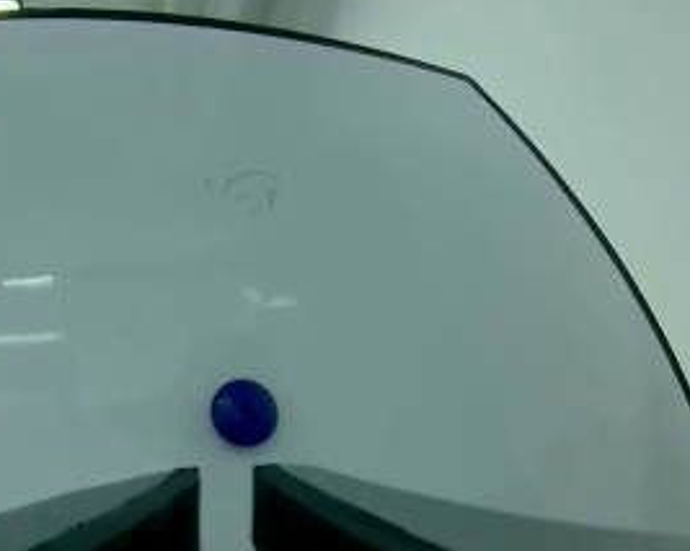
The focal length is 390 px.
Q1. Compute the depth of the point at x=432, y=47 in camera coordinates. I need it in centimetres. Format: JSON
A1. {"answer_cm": 122.7}

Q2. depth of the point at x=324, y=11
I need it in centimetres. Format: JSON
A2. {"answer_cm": 162.1}

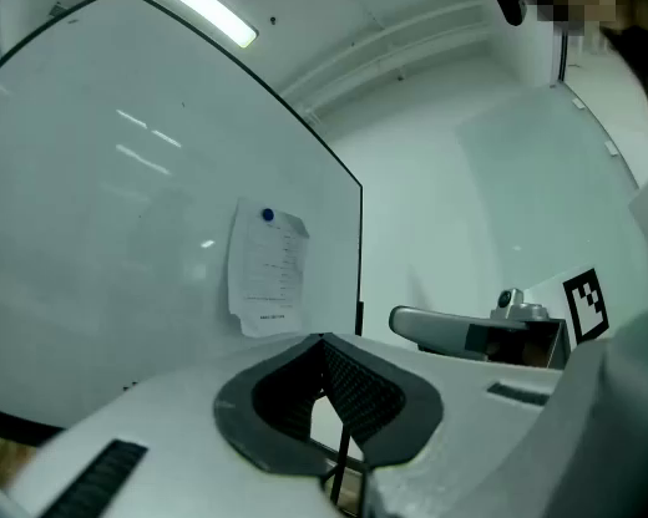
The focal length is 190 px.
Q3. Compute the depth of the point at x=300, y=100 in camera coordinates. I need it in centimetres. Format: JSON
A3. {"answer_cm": 187.1}

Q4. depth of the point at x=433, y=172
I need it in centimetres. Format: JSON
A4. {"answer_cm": 117.8}

